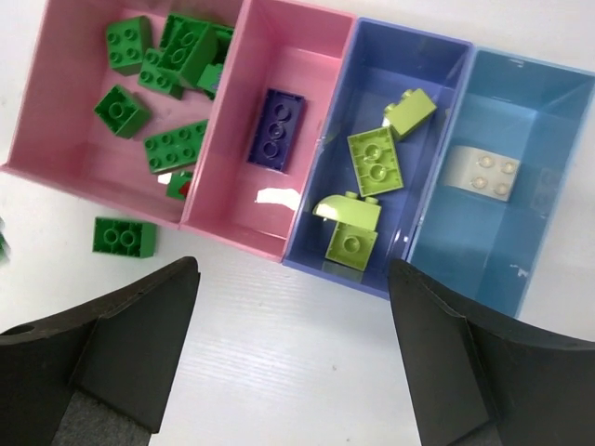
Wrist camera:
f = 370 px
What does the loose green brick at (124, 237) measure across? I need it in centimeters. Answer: Approx. 3.1 cm
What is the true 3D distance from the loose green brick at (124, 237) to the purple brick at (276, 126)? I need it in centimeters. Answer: Approx. 16.1 cm
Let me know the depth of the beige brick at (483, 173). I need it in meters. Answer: Approx. 0.265 m
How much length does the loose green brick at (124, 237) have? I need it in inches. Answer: Approx. 2.1 in
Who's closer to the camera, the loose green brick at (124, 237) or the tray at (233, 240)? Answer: The tray
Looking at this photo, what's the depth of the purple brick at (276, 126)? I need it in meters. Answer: Approx. 0.298 m
